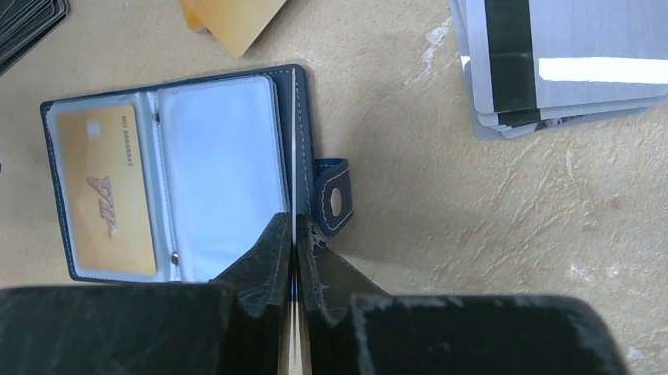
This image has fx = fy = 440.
Prompt: Which way must you shift to be aligned with the card holder located at <173, 155>: left or right?
Response: I'd say left.

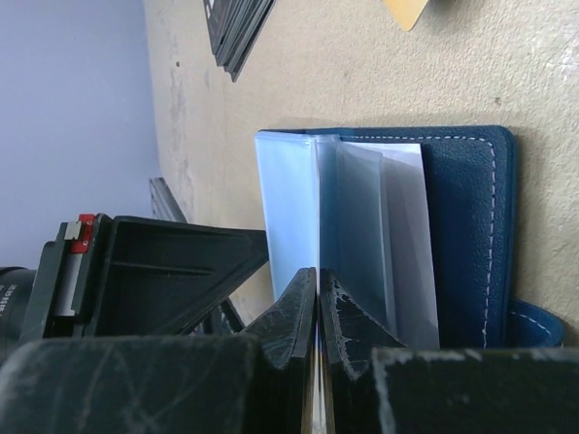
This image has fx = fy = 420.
Prompt: Which way must you shift to be aligned with the card holder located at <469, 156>: left or right?
Response: I'd say right.

